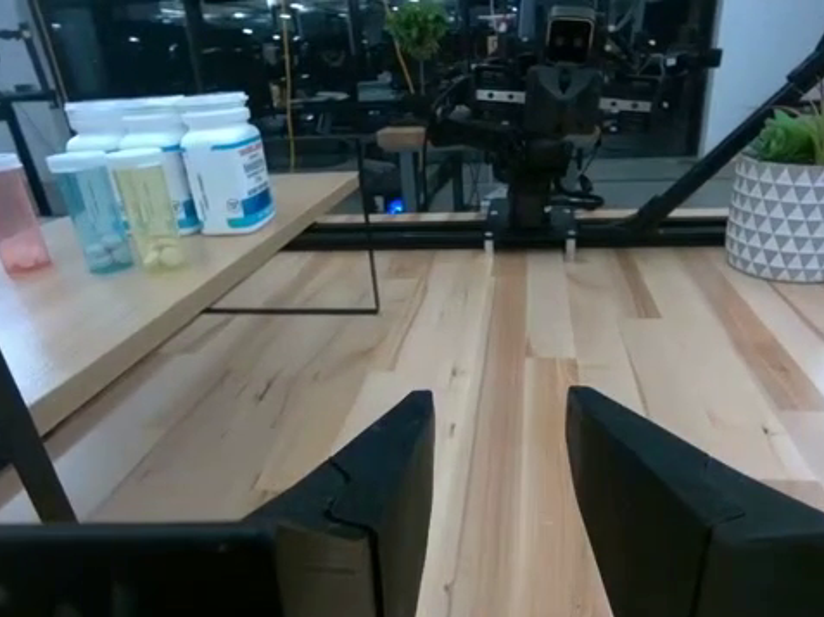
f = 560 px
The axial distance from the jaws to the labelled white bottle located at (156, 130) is 0.265 metres.
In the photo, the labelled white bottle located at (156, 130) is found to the left of the gripper.
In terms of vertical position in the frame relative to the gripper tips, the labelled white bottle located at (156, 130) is further up.
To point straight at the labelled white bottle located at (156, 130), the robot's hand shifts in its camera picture up.
